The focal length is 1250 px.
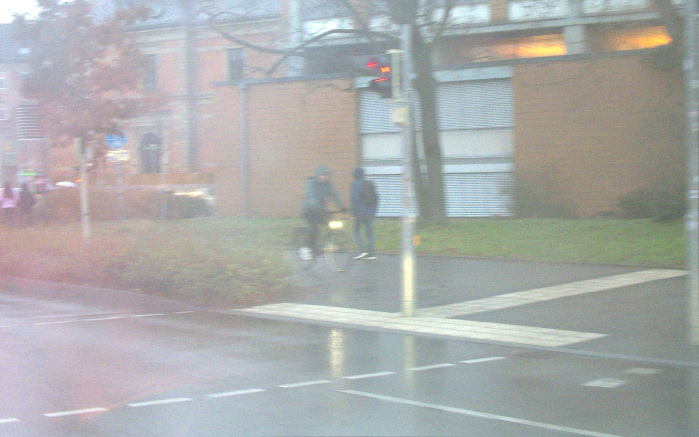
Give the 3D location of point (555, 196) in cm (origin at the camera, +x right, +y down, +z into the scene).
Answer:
(622, -52, 3735)

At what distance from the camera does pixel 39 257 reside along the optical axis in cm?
2235

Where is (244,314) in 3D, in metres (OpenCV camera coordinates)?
(-1.35, 1.31, 16.40)

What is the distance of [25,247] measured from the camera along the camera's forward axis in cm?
2300

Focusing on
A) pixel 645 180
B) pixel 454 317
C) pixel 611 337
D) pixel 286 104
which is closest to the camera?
pixel 611 337

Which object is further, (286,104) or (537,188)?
(286,104)

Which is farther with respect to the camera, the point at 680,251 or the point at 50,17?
the point at 50,17

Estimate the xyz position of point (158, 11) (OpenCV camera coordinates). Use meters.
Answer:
(-3.36, -3.58, 22.20)

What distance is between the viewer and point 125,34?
2118 cm

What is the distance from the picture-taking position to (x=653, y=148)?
1406 inches

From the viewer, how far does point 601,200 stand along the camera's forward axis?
36.8 metres

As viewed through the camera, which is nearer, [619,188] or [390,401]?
[390,401]

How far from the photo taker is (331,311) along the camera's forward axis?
16262mm

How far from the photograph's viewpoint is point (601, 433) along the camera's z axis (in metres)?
8.18

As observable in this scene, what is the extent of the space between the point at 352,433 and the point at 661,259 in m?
12.9

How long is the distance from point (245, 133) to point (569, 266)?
26.0 m

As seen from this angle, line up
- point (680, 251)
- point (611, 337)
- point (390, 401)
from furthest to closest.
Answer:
point (680, 251), point (611, 337), point (390, 401)

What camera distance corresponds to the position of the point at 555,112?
3755cm

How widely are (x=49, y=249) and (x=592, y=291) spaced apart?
10295mm

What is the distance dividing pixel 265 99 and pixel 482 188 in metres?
9.26

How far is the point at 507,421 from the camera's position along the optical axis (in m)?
8.69

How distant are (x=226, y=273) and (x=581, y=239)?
31.9ft

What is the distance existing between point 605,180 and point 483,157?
429 cm
